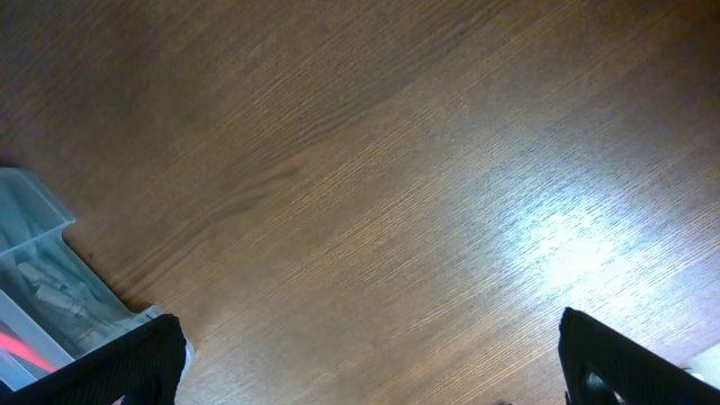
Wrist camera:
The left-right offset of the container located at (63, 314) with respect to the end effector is 26.6 cm left.
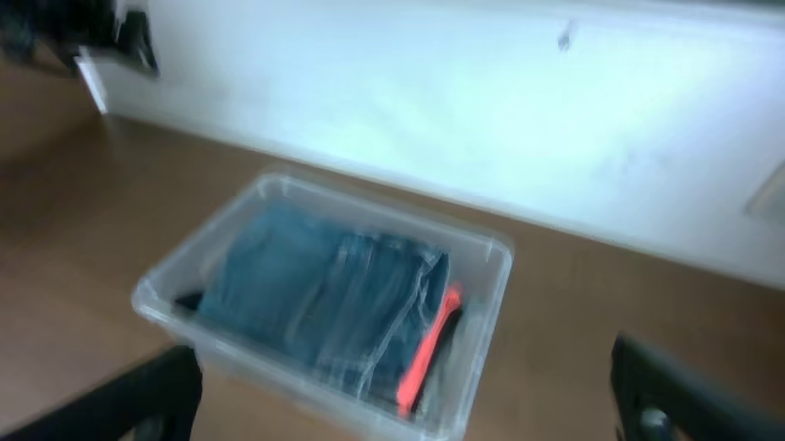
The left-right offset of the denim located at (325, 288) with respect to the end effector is 8.3 cm left.
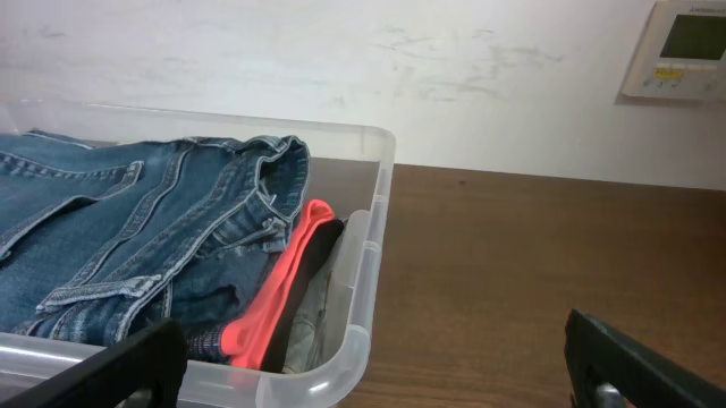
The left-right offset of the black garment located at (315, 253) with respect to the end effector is 3.5 cm left.
